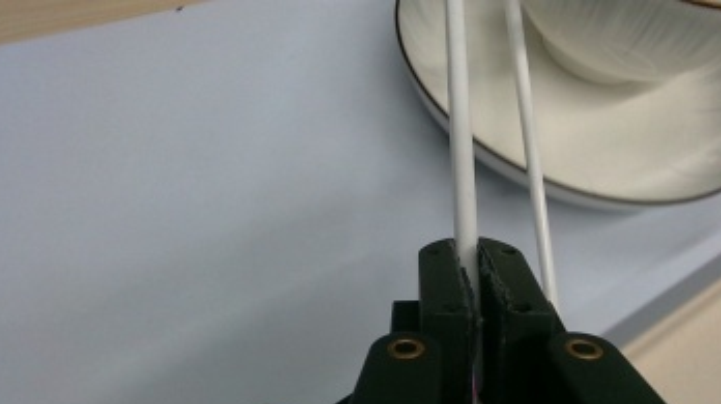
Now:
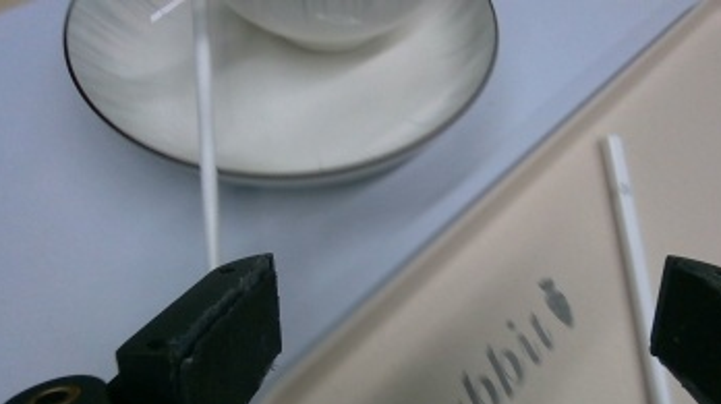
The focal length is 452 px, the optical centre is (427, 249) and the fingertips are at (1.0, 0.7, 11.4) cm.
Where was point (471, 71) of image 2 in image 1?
out of view
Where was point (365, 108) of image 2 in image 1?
[625, 144]
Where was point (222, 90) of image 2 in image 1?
[509, 94]
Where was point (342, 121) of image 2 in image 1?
[604, 150]
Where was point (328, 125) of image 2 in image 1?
[592, 151]
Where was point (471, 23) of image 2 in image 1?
out of view
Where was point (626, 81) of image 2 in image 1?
out of view
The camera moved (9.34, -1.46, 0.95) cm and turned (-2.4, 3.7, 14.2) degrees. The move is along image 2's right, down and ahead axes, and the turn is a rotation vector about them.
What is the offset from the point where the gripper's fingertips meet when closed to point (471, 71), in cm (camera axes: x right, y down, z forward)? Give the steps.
Same point in image 1: out of view, so can't triangulate
Depth ≈ 20.4 cm
Right of the camera = (x − centre x) × depth / focal length = (471 − 427) × 20.4 / 452 = 2.0 cm
Down from the camera = (y − centre y) × depth / focal length = (71 − 249) × 20.4 / 452 = -8.0 cm
Offset = (right, down, depth) − fingertips = (2.0, -8.0, 20.4) − (1.0, 0.7, 11.4) = (1.0, -8.7, 9.0) cm
Would the fingertips close on that exact spot? no
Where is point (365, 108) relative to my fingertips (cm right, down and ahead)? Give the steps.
Same point in image 1: (625, 144)
Lens distortion: small
With the camera's turn undone = (625, 144) rotated by (2.4, -3.7, -14.2) degrees = (560, 85)
Shift in x = 560 − 365 = 195 px
Pixels from centre = 560 − 427 = 133 px
Depth = (focal length × move right − pixels from centre × move ahead) / shift = (452 × 9.34 − 133 × 0.95) / 195 = (4221.68 − 126.35) / 195 = 4095.33 / 195 = 21.0 cm
Right of the camera = (x − centre x) × depth / focal length = (365 − 427) × 21.0 / 452 = -2.9 cm
Down from the camera = (y − centre y) × depth / focal length = (108 − 249) × 21.0 / 452 = -6.6 cm
Offset = (right, down, depth) − fingertips = (-2.9, -6.6, 21.0) − (1.0, 0.7, 11.4) = (-3.9, -7.3, 9.6) cm
Would the fingertips close on that exact spot? no
